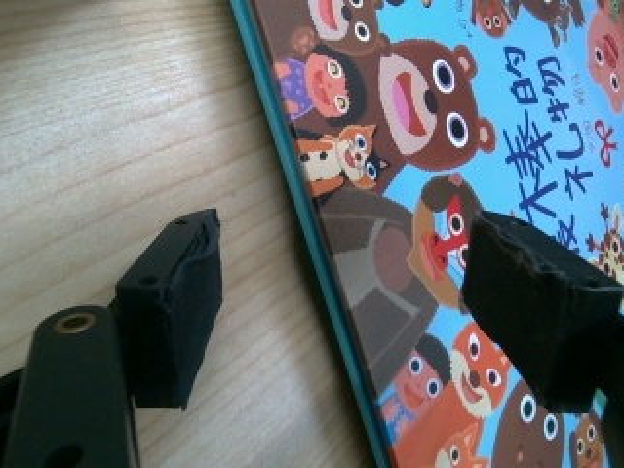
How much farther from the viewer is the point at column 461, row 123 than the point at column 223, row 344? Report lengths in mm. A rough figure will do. 44
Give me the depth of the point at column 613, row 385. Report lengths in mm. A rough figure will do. 68
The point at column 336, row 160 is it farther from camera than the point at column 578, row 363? Yes.
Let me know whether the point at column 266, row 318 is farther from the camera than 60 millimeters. Yes.
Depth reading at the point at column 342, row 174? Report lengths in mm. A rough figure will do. 120
